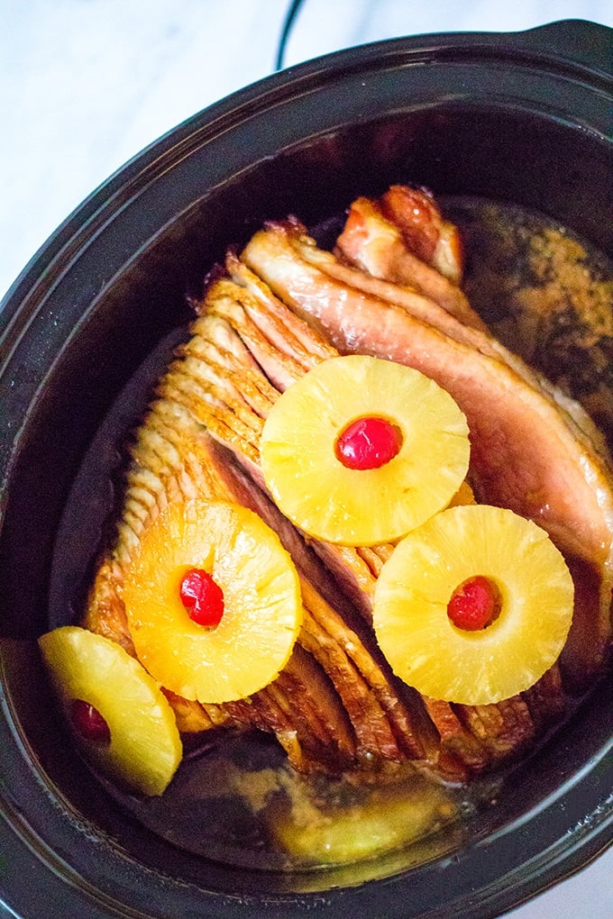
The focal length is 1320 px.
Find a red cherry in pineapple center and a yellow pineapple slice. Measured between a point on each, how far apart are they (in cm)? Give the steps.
Red cherry in pineapple center: pixel (368, 443), depth ≈ 50.3 cm
Yellow pineapple slice: pixel (352, 458), depth ≈ 50.5 cm
Difference in the image plane ≈ 0.8 cm
Depth difference = 50.5 - 50.3 = 0.2 cm
Straight-line distance = sqrt(difference in the image plane^2 + depth difference^2) = sqrt(0.8^2 + 0.2^2) = 0.8 cm
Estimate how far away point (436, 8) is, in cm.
66.4
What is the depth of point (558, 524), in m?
0.556
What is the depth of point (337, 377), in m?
0.525
